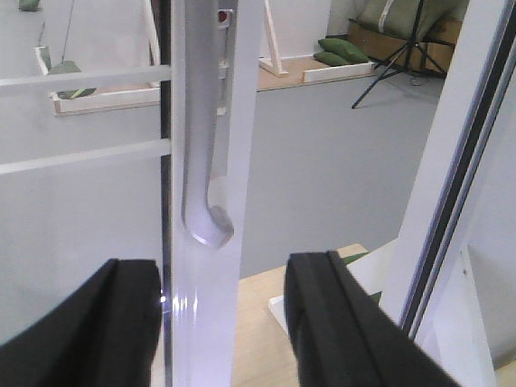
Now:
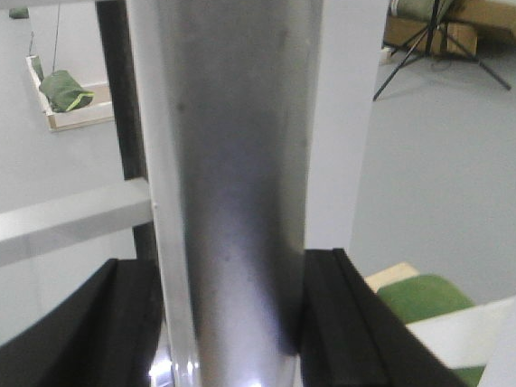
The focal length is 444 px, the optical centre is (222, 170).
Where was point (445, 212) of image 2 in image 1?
[402, 204]
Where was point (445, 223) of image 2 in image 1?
[400, 212]
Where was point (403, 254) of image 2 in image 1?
[361, 235]
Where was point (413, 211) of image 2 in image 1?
[375, 201]
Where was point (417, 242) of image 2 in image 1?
[375, 226]
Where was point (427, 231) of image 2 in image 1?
[385, 217]
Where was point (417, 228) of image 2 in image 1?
[376, 215]
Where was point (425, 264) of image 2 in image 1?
[378, 243]
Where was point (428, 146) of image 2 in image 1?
[396, 149]
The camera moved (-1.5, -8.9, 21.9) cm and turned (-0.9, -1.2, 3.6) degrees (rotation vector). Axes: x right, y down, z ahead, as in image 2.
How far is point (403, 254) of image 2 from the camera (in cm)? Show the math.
Same point in image 1: (361, 235)
Lens distortion: small
Corrected for the turn = (361, 235) rotated by (0.9, 1.2, -3.6) degrees = (375, 219)
Shift in y = 219 − 254 = -35 px
Pixels from centre = 219 − 170 = 49 px
Depth = (focal length × move down − pixels from centre × move ahead) ÷ shift = (444 × (-8.9) − 49 × 21.9) ÷ (-35) = (-3951.6 − 1073.1) ÷ (-35) = -5024.7 ÷ (-35) = 143.6 cm
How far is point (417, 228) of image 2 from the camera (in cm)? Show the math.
Same point in image 1: (376, 215)
Lens distortion: small
Corrected for the turn = (376, 215) rotated by (0.9, 1.2, -3.6) degrees = (389, 198)
Shift in y = 198 − 228 = -30 px
Pixels from centre = 198 − 170 = 28 px
Depth = (focal length × move down − pixels from centre × move ahead) ÷ shift = (444 × (-8.9) − 28 × 21.9) ÷ (-30) = (-3951.6 − 613.2) ÷ (-30) = -4564.8 ÷ (-30) = 152.2 cm
